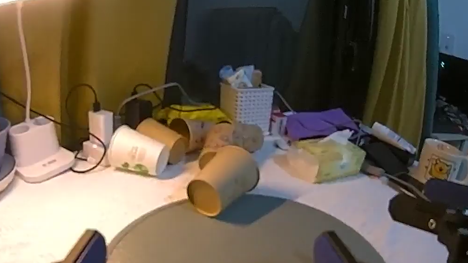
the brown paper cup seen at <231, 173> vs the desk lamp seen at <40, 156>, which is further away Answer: I'd go with the desk lamp.
